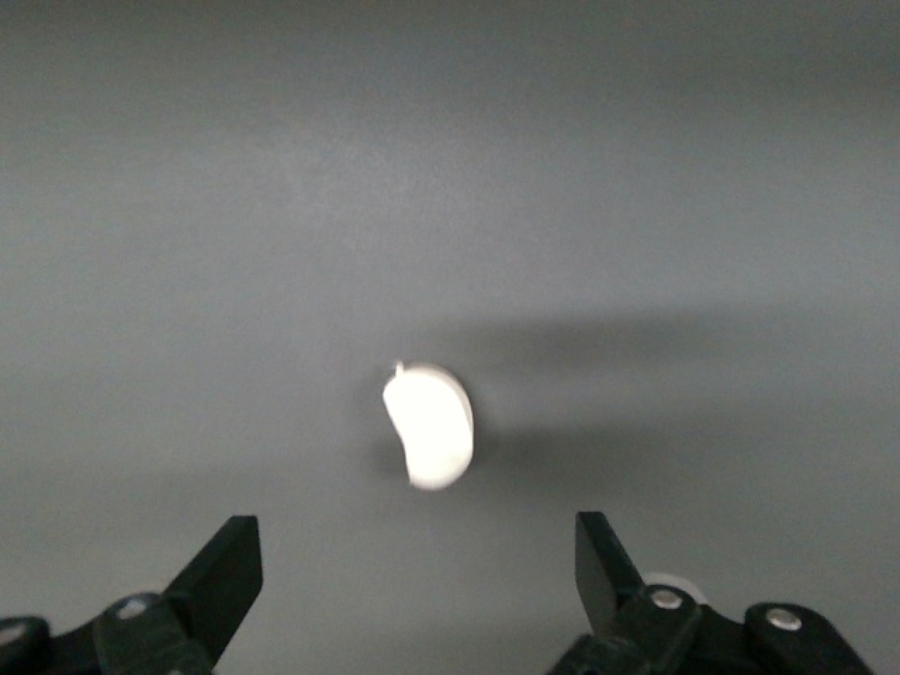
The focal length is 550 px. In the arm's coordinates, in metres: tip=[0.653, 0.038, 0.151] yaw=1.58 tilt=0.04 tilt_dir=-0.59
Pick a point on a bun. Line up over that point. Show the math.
Bun: at (432, 426)
Spot straight below the gripper: (441, 429)
Error right in the image ≈ -0.005 m
Error up in the image ≈ 0.002 m
Image right, in the arm's axes = (cos(yaw), sin(yaw)) = (cos(1.58), sin(1.58)) = (-0.009, 1.000)
Image up, in the arm's axes = (-sin(yaw), cos(yaw)) = (-1.000, -0.009)
Move = error right * image right + error up * image up = -0.005 * (-0.009, 1.000) + 0.002 * (-1.000, -0.009) = (-0.002, -0.005) m
New position = tip + move = (0.653, 0.038) + (-0.002, -0.005) = (0.651, 0.033) m
Length of the move = sqrt((-0.002)^2 + (-0.005)^2) = 0.005 m
Already lined up (within 0.02 m)? 0.005 < 0.02, so yes
